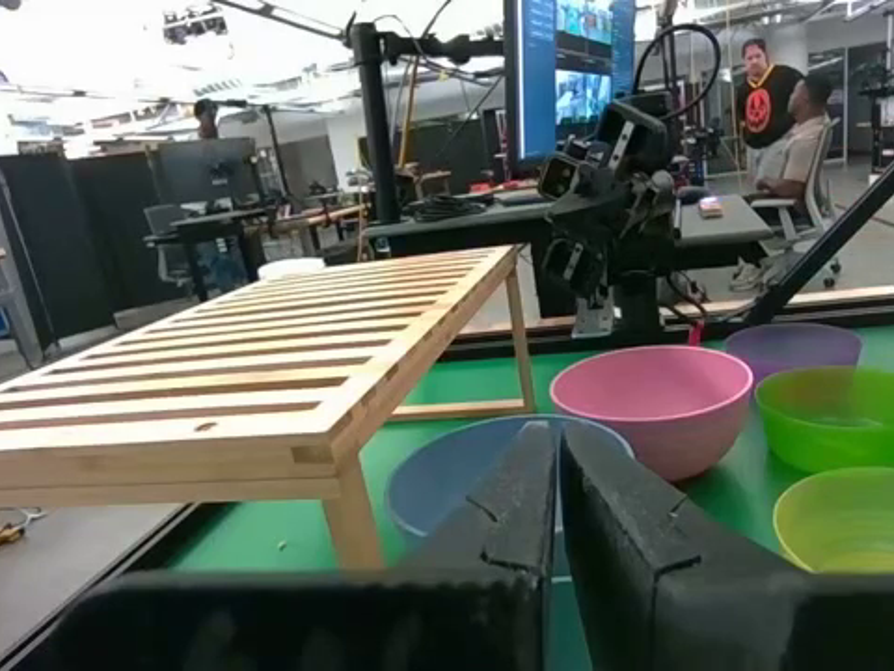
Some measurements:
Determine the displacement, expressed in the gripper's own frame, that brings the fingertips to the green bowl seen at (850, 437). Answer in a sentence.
Move 0.221 metres to the right, 0.141 metres down and 0.257 metres forward.
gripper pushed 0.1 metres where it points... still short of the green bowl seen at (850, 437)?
Yes
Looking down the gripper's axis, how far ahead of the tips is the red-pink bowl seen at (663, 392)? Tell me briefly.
Approximately 0.386 metres.
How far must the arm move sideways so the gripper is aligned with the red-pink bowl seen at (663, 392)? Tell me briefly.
About 0.131 metres to the right.
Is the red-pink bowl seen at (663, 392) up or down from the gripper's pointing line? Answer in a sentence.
Go down.
